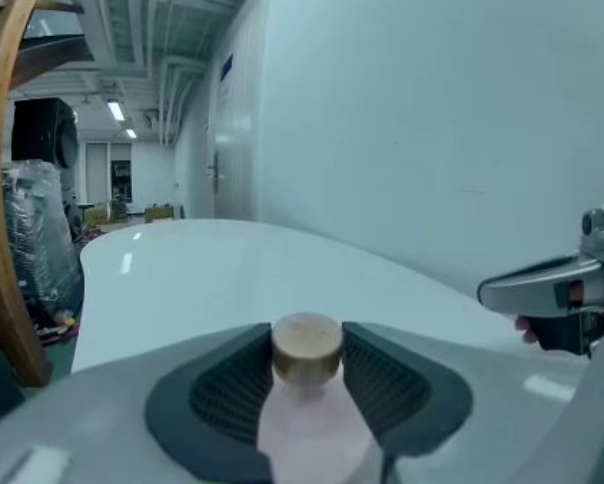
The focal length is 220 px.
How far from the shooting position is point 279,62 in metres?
0.68

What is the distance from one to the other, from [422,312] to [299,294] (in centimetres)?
17.8

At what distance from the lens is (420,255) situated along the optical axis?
1.308ft

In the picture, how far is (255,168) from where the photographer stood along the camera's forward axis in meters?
0.92

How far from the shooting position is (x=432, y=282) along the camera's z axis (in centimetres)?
34.6

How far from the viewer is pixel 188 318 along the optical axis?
25.3 centimetres

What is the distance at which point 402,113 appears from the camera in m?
0.37

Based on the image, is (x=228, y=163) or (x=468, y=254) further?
(x=228, y=163)

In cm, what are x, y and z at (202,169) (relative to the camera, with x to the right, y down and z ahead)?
(-102.3, -72.4, 201.8)

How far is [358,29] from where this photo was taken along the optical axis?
390 millimetres

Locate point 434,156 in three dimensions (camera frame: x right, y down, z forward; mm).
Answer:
(245, -153, 341)

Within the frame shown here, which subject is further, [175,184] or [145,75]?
[175,184]

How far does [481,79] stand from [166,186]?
418.1cm

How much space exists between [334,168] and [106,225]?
216.22 inches

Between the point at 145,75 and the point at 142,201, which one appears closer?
the point at 145,75

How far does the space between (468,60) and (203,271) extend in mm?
613

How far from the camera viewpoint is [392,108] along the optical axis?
1.259 ft
